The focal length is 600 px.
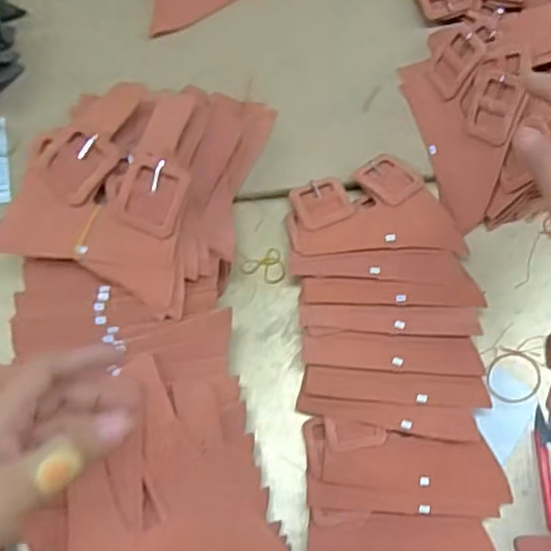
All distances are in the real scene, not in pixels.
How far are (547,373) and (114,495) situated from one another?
354 millimetres

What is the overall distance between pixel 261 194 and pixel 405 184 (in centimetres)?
12.8

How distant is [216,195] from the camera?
0.503 metres

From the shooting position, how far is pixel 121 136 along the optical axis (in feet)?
1.611

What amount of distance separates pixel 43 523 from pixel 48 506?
1.2 centimetres

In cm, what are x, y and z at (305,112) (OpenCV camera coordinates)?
(3.1, -14.8, 58.2)

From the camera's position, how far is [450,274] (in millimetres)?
491

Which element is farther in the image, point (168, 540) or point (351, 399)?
point (351, 399)

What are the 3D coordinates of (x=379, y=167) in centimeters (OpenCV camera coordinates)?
(9.4, -9.4, 54.4)

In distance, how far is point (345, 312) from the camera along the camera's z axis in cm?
48.7

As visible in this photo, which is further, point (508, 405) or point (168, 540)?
point (508, 405)

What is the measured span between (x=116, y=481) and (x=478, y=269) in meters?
0.337

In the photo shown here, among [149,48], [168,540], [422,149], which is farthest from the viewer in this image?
[149,48]

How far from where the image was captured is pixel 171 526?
413 mm

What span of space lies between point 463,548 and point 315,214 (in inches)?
11.52

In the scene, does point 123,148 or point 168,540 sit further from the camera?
point 123,148

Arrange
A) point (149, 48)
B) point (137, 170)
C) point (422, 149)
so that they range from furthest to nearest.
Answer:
point (149, 48)
point (422, 149)
point (137, 170)

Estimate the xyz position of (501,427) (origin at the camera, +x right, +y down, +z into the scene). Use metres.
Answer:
(0.187, 0.126, 0.471)

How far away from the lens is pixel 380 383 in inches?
18.45

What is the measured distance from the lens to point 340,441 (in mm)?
457

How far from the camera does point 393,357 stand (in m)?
0.472

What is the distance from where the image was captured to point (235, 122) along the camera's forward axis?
21.07 inches
